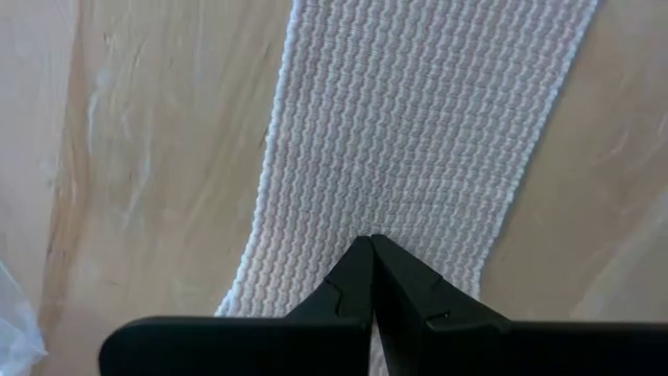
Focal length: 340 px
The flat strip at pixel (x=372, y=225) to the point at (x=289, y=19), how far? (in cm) approximately 6.3 centimeters
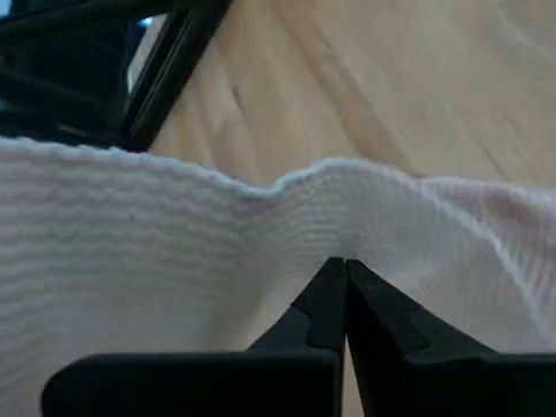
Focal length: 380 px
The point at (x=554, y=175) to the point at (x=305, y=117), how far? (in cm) approximately 13.4 centimeters
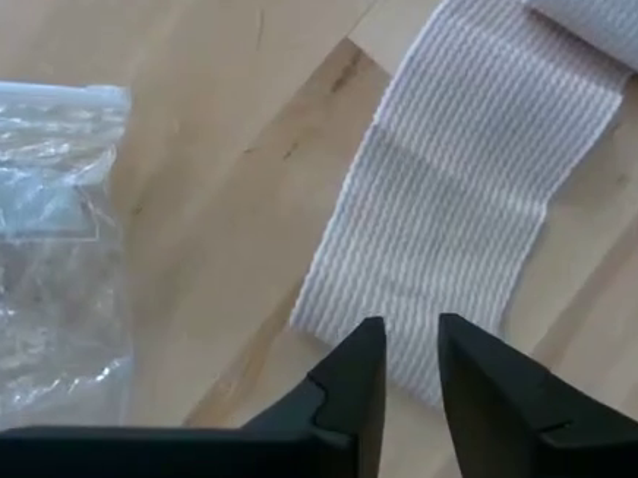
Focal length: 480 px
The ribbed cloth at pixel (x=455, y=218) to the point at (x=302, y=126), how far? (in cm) approximately 6.6 centimeters
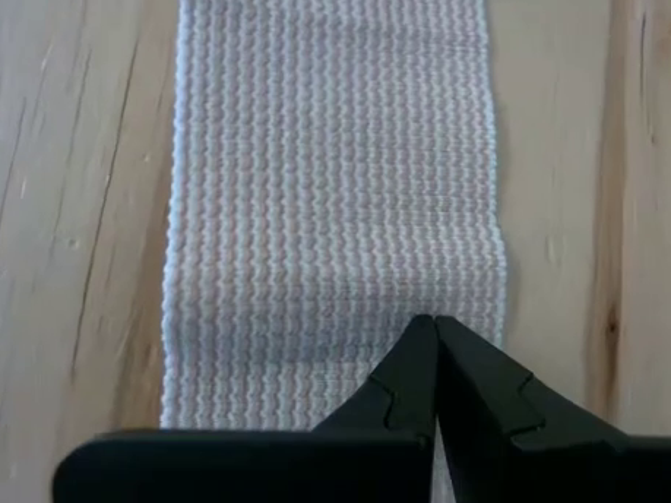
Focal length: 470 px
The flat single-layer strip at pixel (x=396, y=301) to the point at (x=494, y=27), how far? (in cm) approximately 7.7 centimeters
